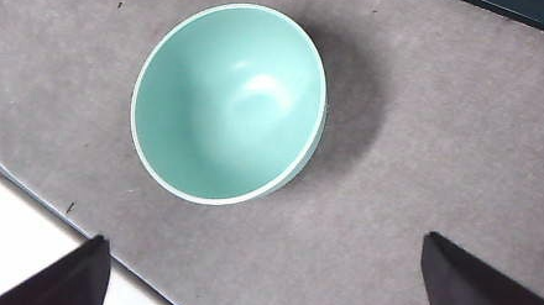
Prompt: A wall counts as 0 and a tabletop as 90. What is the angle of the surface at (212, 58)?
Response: 28°

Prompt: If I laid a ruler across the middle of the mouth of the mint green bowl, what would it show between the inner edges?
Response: 114 millimetres

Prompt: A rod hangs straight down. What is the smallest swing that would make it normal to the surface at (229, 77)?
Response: 39°

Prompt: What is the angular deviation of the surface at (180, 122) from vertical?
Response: 34°

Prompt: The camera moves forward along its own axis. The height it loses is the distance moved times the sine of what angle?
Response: 67°

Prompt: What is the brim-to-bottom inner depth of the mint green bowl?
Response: 53 millimetres

